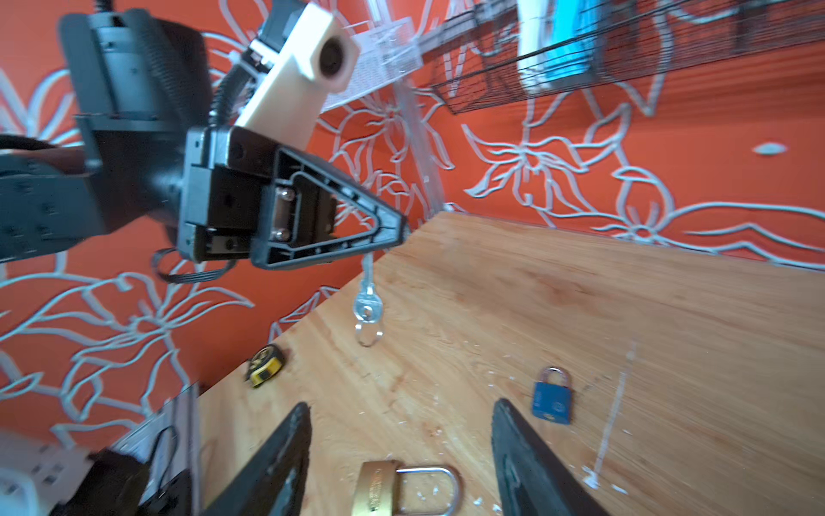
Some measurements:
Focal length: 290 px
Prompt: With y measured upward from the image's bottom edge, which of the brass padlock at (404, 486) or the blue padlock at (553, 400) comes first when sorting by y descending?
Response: the blue padlock

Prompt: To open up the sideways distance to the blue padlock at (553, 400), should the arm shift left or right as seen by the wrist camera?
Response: left

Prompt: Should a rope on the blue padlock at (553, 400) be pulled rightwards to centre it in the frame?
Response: no

